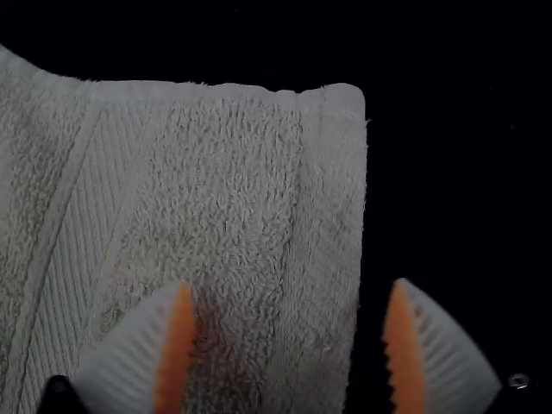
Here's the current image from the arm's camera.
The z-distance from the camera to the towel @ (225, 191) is 13.1 centimeters.
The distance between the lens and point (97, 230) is 12.8 centimeters.
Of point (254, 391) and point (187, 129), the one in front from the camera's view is point (254, 391).
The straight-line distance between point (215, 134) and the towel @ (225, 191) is 1.9 centimeters.
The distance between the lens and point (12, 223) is 12.4 centimeters.
